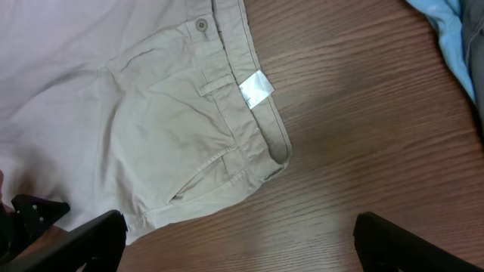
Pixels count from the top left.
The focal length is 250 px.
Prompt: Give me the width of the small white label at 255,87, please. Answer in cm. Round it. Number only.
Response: 4

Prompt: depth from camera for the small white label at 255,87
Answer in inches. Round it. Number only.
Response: 14

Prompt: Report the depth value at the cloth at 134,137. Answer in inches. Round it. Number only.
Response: 16

